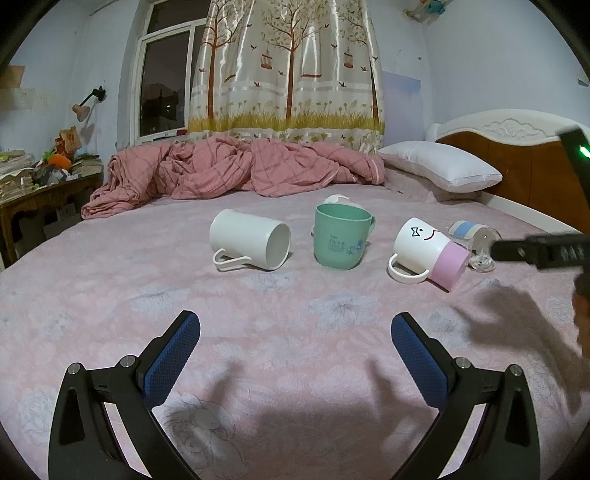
[request] Is there a white pillow in this image?
[reply] Yes.
[request] So how far away from us is the crumpled pink blanket seen at <236, 170> in this picture in millimetres? Just the number. Don't guess: give "unknown" if it isn't shown.
[reply] 957
